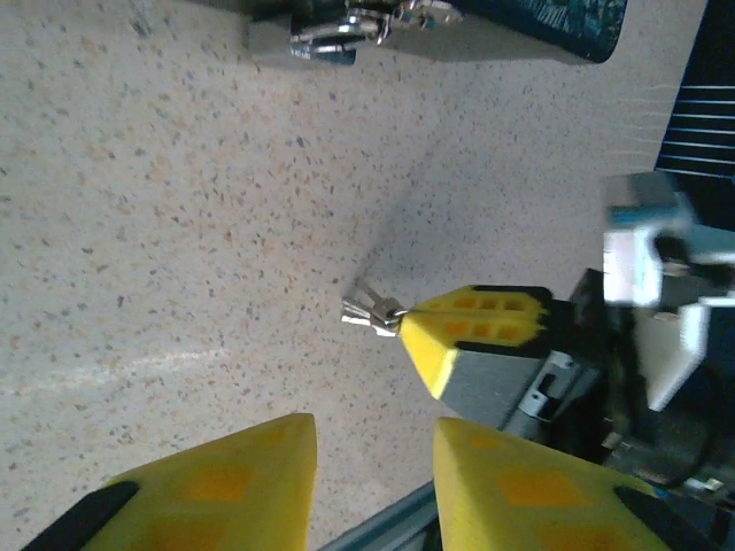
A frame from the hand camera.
The depth of the key near (x=373, y=313) is 10.3 in.
Judging by eye, the padlock near (x=339, y=35) is 5.5 in from the camera.
The distance from the camera to the spot at pixel (x=377, y=16) is 5.2 in.
Looking through the camera, the spot at pixel (x=30, y=254) is about 5.4 in away.
From the camera, the spot at pixel (x=691, y=273) is more distant than the spot at pixel (x=301, y=455) by 2.6 in.
